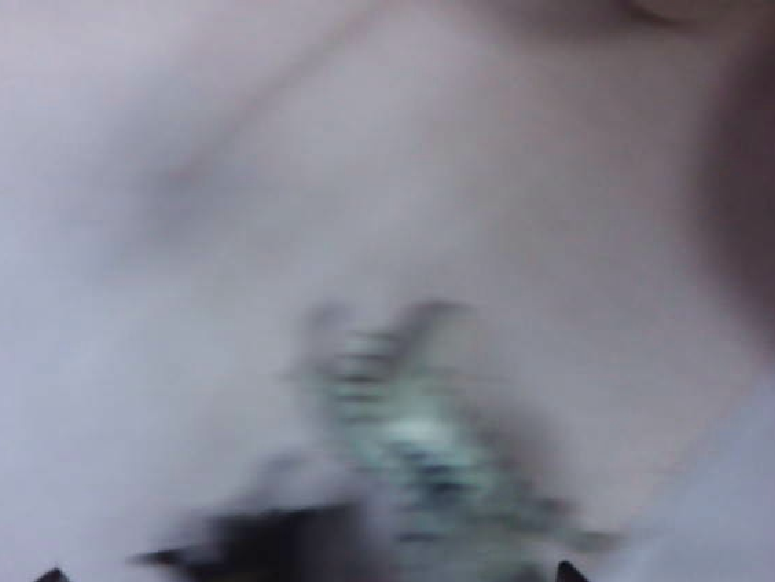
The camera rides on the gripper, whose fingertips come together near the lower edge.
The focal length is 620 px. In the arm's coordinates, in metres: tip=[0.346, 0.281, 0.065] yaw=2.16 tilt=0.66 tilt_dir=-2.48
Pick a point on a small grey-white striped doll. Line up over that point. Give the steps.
Small grey-white striped doll: at (429, 461)
Where the gripper would land: (340, 530)
Gap right in the picture ≈ 0.018 m
Gap up in the picture ≈ 0.014 m
Picture right, in the arm's axes = (cos(yaw), sin(yaw)) = (cos(2.16), sin(2.16)) = (-0.556, 0.831)
Picture up, in the arm's axes = (-sin(yaw), cos(yaw)) = (-0.831, -0.556)
Move = gap right × picture right + gap up × picture up = 0.018 × (-0.556, 0.831) + 0.014 × (-0.831, -0.556) = (-0.022, 0.007) m
New position = tip + move = (0.346, 0.281) + (-0.022, 0.007) = (0.324, 0.288) m
Length of the move = √((-0.022)² + 0.007²) = 0.023 m
Lined up before moving (within 0.02 m)? 0.023 ≥ 0.02, so no
